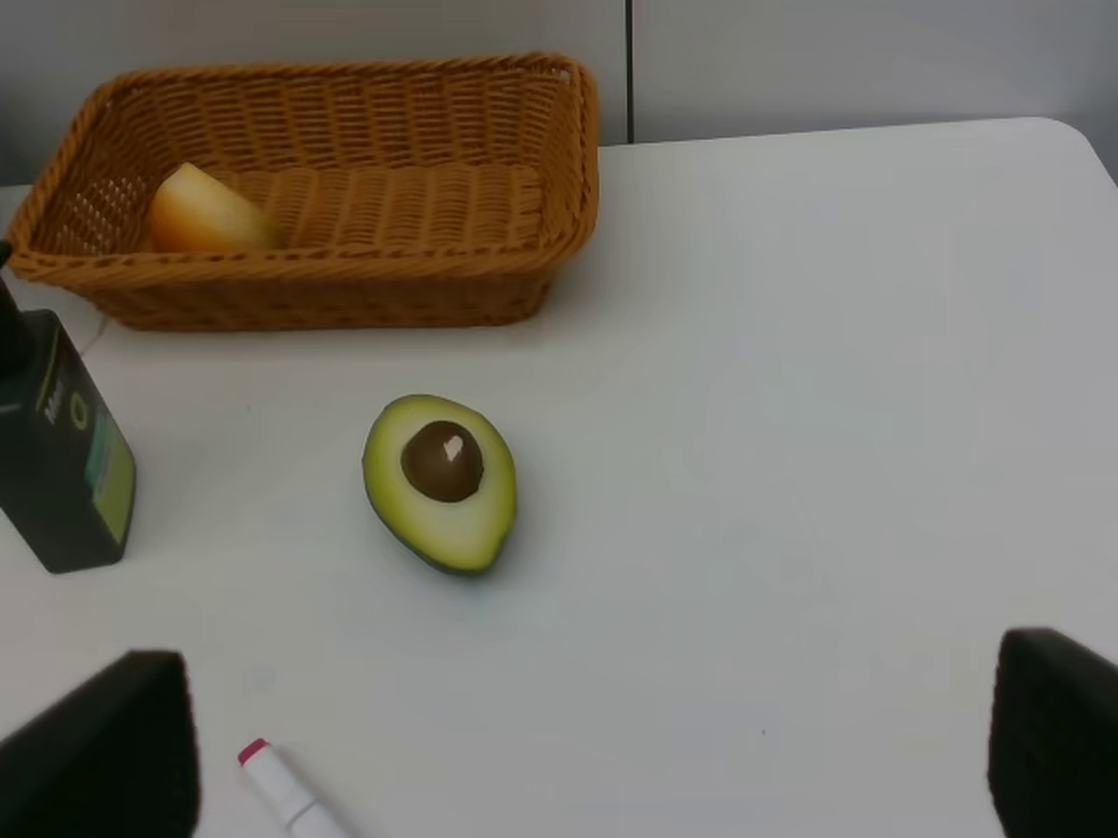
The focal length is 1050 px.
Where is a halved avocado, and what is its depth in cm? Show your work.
Position in the image: (441, 472)
Endpoints: (365, 444), (512, 518)
Size in the image = √((512 - 365)² + (518 - 444)²) = 165 px
Actual size ≈ 7.2 cm
Distance from the camera = focal length × actual size / size in the image = 1050 × 7.2 / 165 = 45.8 cm
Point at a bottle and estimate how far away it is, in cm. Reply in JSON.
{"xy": [67, 467], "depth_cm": 42.6}
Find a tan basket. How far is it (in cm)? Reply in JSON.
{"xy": [428, 187], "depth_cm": 66.1}
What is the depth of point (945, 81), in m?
0.672
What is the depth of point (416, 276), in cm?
50.4
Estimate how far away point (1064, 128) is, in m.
0.657
